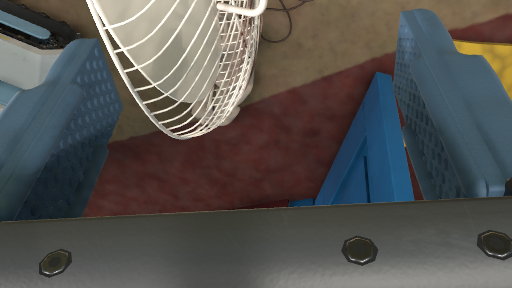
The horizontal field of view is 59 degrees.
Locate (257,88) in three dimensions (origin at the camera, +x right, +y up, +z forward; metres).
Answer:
(0.003, 0.122, 1.003)

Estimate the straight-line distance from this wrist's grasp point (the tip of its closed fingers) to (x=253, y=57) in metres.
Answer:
0.262

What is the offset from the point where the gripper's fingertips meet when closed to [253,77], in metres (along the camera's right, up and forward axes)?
(-0.003, 0.115, 0.818)

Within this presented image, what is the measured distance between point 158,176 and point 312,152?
425mm

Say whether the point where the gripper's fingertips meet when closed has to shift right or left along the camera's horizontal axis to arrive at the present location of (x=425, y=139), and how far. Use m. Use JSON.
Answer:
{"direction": "right", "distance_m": 0.046}

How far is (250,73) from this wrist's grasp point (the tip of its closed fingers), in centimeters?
29.7

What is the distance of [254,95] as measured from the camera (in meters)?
1.016

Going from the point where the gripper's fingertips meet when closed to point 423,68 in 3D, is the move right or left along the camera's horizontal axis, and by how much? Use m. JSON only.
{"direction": "right", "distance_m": 0.044}

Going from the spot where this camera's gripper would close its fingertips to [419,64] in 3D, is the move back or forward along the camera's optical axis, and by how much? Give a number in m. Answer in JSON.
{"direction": "back", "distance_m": 0.036}

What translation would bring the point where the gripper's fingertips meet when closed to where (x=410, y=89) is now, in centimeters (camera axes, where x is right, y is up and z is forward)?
(4.7, -1.1, -2.0)

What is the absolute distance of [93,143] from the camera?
13.7 cm

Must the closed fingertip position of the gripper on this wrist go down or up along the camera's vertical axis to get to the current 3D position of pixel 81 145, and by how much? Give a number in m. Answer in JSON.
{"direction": "down", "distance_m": 0.027}

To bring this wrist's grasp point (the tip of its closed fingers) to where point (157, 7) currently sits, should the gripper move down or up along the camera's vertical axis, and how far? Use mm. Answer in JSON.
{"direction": "up", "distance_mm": 78}

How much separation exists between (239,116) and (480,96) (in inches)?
38.02

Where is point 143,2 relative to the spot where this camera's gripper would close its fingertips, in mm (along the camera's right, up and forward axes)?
(-80, 77, 182)

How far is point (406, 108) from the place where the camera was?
0.442ft

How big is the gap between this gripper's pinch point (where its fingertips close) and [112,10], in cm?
17.8

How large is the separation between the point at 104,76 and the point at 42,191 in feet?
0.173

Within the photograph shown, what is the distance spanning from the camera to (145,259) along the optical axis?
6.4 centimetres

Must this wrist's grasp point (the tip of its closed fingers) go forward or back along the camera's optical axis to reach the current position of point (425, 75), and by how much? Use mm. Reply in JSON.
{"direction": "back", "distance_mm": 40}
